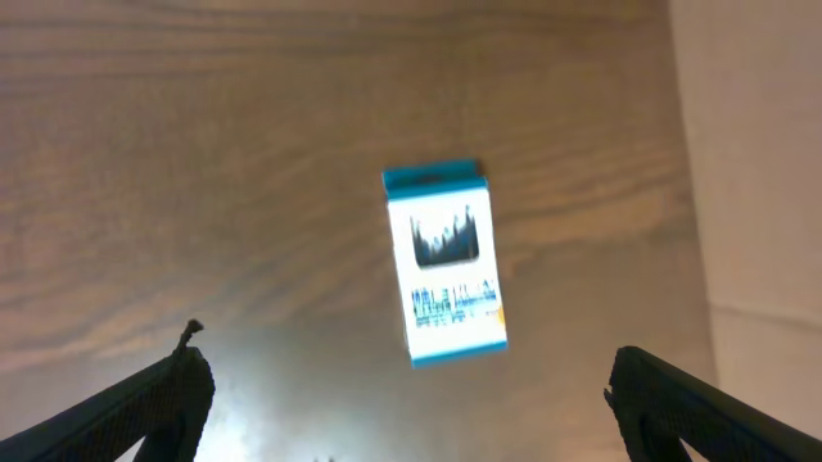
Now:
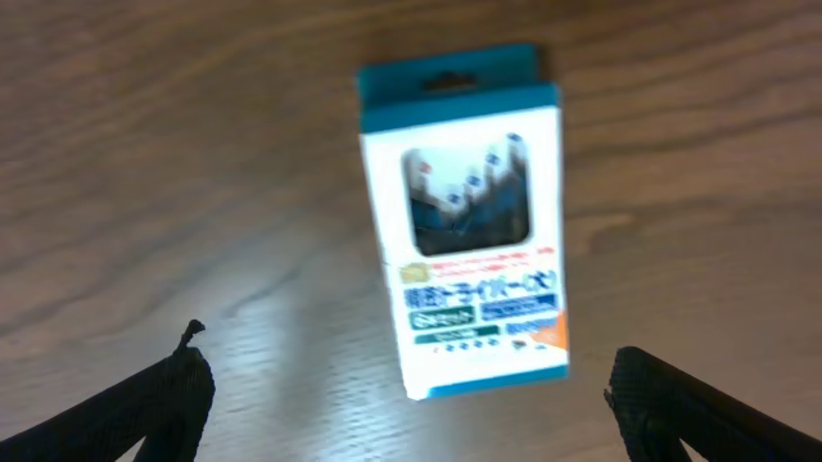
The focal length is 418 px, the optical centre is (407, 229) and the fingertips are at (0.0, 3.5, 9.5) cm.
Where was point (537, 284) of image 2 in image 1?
[485, 288]
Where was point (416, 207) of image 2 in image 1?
[416, 243]
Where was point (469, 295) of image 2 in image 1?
[447, 292]
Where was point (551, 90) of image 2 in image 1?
[484, 180]
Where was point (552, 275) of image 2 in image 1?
[493, 283]
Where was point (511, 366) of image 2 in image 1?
[473, 339]
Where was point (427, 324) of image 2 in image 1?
[423, 310]
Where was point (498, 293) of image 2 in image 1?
[463, 292]
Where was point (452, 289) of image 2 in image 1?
[438, 290]
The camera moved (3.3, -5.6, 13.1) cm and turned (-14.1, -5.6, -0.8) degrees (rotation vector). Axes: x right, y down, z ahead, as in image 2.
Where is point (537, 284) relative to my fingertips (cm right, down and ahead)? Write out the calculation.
Match in image 1: (485, 288)
Lens distortion: small
Corrected for the turn = (485, 288) rotated by (14.1, 5.6, 0.8) degrees = (528, 186)
Disparity in y = 186 - 284 = -98 px
Pixels from centre = 186 - 229 = -43 px
Depth = (focal length * move down - pixels from centre * move ahead) / disparity = (418 * (-5.6) - (-43) * 13.1) / (-98) = (-2340.8 - (-563.3)) / (-98) = -1777.5 / (-98) = 18.1 cm
Right of the camera = (x - centre x) * depth / focal length = (537 - 407) * 18.1 / 418 = 5.6 cm
Down from the camera = (y - centre y) * depth / focal length = (284 - 229) * 18.1 / 418 = 2.4 cm
From the fingertips = (right, down, depth) - fingertips = (5.6, 2.4, 18.1) - (0.0, 3.5, 9.5) = (5.6, -1.1, 8.6) cm
If I closed now, would that point be between the fingertips? no
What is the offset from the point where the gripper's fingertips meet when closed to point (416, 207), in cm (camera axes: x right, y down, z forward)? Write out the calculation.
Match in image 1: (416, 243)
Lens distortion: small
Corrected for the turn = (416, 243) rotated by (14.1, 5.6, 0.8) degrees = (459, 139)
Disparity in y = 139 - 207 = -68 px
Pixels from centre = 139 - 229 = -90 px
Depth = (focal length * move down - pixels from centre * move ahead) / disparity = (418 * (-5.6) - (-90) * 13.1) / (-68) = (-2340.8 - (-1179)) / (-68) = -1161.8 / (-68) = 17.1 cm
Right of the camera = (x - centre x) * depth / focal length = (416 - 407) * 17.1 / 418 = 0.4 cm
Down from the camera = (y - centre y) * depth / focal length = (207 - 229) * 17.1 / 418 = -0.9 cm
From the fingertips = (right, down, depth) - fingertips = (0.4, -0.9, 17.1) - (0.0, 3.5, 9.5) = (0.4, -4.4, 7.6) cm
If I closed now, would that point be between the fingertips? no
